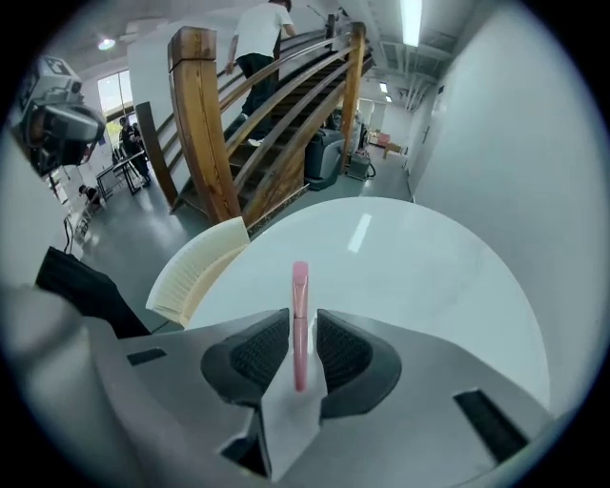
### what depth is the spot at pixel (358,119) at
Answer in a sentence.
Seen from the camera, the spot at pixel (358,119) lies at a depth of 1.935 m.

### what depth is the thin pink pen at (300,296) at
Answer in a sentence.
Seen from the camera, the thin pink pen at (300,296) lies at a depth of 0.132 m.

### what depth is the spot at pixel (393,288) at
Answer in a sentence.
Seen from the camera, the spot at pixel (393,288) lies at a depth of 0.131 m.

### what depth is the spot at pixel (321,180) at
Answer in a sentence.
Seen from the camera, the spot at pixel (321,180) lies at a depth of 1.753 m.

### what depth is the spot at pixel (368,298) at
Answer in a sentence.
Seen from the camera, the spot at pixel (368,298) lies at a depth of 0.124 m.

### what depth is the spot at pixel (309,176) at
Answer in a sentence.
Seen from the camera, the spot at pixel (309,176) lies at a depth of 1.709 m.

